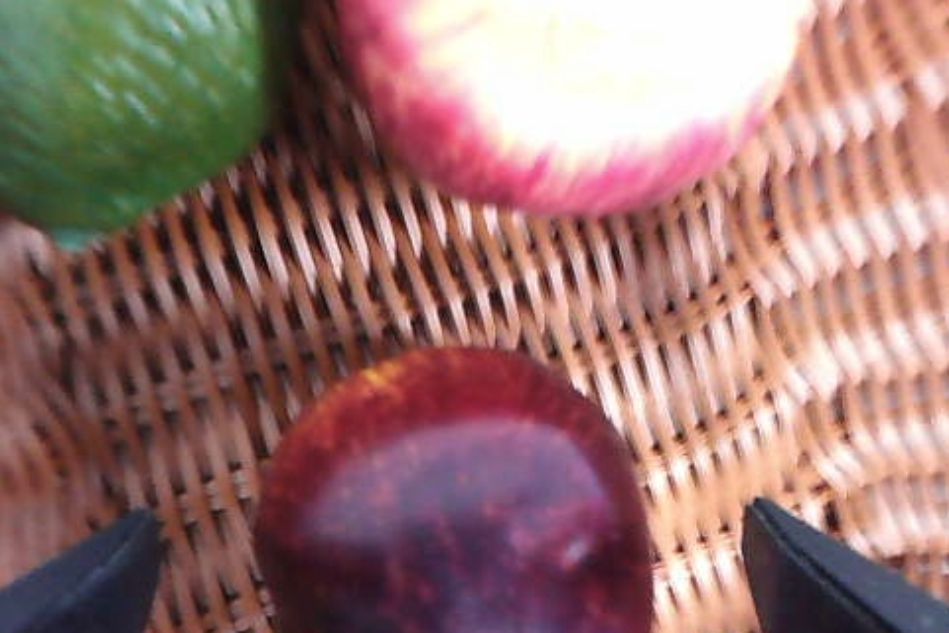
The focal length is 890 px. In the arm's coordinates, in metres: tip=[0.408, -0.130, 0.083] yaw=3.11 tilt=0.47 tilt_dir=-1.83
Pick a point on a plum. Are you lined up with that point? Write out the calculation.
Plum: pixel (458, 572)
Where the gripper would land: (462, 530)
Error right in the image ≈ -0.001 m
Error up in the image ≈ -0.003 m
Image right, in the arm's axes = (cos(yaw), sin(yaw)) = (cos(3.11), sin(3.11)) = (-1.000, 0.032)
Image up, in the arm's axes = (-sin(yaw), cos(yaw)) = (-0.032, -1.000)
Move = error right × image right + error up × image up = -0.001 × (-1.000, 0.032) + (-0.003) × (-0.032, -1.000) = (0.001, 0.003) m
Target = tip + move = (0.408, -0.130) + (0.001, 0.003) = (0.409, -0.127) m
Length of the move = √(0.001² + 0.003²) = 0.003 m
Lined up (within 0.02 m)? 0.003 < 0.02, so yes
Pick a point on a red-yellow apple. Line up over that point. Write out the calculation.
Red-yellow apple: pixel (588, 0)
Where the gripper would land: (462, 530)
Error right in the image ≈ 0.014 m
Error up in the image ≈ 0.067 m
Image right, in the arm's axes = (cos(yaw), sin(yaw)) = (cos(3.11), sin(3.11)) = (-1.000, 0.032)
Image up, in the arm's axes = (-sin(yaw), cos(yaw)) = (-0.032, -1.000)
Move = error right × image right + error up × image up = 0.014 × (-1.000, 0.032) + 0.067 × (-0.032, -1.000) = (-0.016, -0.067) m
Target = tip + move = (0.408, -0.130) + (-0.016, -0.067) = (0.392, -0.197) m
Length of the move = √((-0.016)² + (-0.067)²) = 0.069 m
Lined up before moving (within 0.02 m)? 0.069 ≥ 0.02, so no
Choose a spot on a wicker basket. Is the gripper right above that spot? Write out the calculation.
Wicker basket: pixel (796, 294)
Where the gripper would land: (462, 530)
Error right in the image ≈ 0.071 m
Error up in the image ≈ 0.038 m
Image right, in the arm's axes = (cos(yaw), sin(yaw)) = (cos(3.11), sin(3.11)) = (-1.000, 0.032)
Image up, in the arm's axes = (-sin(yaw), cos(yaw)) = (-0.032, -1.000)
Move = error right × image right + error up × image up = 0.071 × (-1.000, 0.032) + 0.038 × (-0.032, -1.000) = (-0.072, -0.036) m
Target = tip + move = (0.408, -0.130) + (-0.072, -0.036) = (0.336, -0.166) m
Length of the move = √((-0.072)² + (-0.036)²) = 0.080 m
Lined up (within 0.02 m)? 0.080 ≥ 0.02, so no
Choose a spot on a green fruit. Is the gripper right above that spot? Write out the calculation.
Green fruit: pixel (87, 6)
Where the gripper would land: (462, 530)
Error right in the image ≈ -0.049 m
Error up in the image ≈ 0.069 m
Image right, in the arm's axes = (cos(yaw), sin(yaw)) = (cos(3.11), sin(3.11)) = (-1.000, 0.032)
Image up, in the arm's axes = (-sin(yaw), cos(yaw)) = (-0.032, -1.000)
Move = error right × image right + error up × image up = -0.049 × (-1.000, 0.032) + 0.069 × (-0.032, -1.000) = (0.047, -0.071) m
Target = tip + move = (0.408, -0.130) + (0.047, -0.071) = (0.455, -0.201) m
Length of the move = √(0.047² + (-0.071)²) = 0.085 m
Lined up (within 0.02 m)? 0.085 ≥ 0.02, so no
